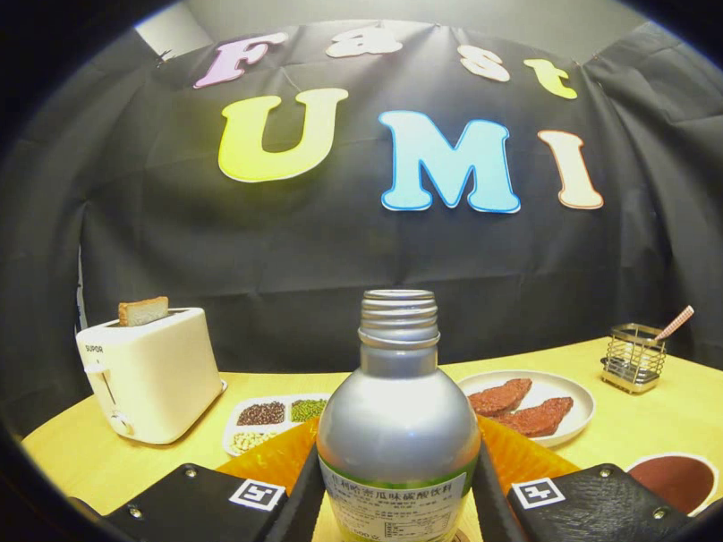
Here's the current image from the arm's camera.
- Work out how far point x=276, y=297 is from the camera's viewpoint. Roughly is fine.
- Approximately 564 mm.
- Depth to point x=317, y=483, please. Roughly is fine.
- Approximately 86 mm.
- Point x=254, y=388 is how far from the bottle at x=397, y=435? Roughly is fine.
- Approximately 437 mm.
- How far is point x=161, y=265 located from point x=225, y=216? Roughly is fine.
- Approximately 201 mm.
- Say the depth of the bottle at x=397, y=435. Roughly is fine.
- Approximately 80 mm.
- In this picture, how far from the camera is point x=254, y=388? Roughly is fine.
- Approximately 436 mm.
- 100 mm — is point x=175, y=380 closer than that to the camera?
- No.
